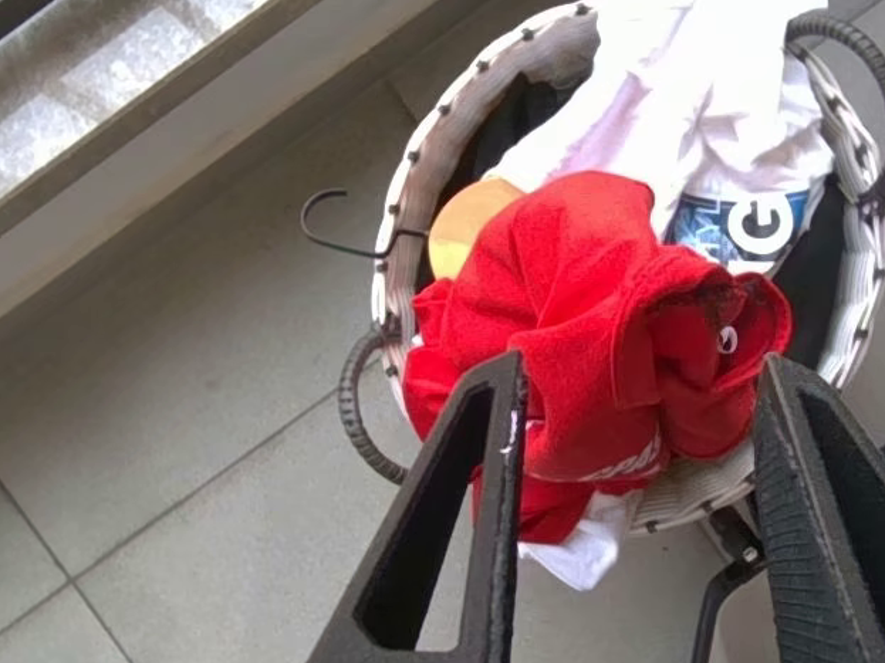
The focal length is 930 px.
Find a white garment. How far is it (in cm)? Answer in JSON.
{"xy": [692, 115], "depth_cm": 64.9}
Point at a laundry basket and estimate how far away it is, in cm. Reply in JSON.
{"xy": [547, 48], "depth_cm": 69.0}
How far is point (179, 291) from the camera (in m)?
1.043
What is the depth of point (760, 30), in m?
0.629
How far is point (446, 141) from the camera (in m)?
0.692
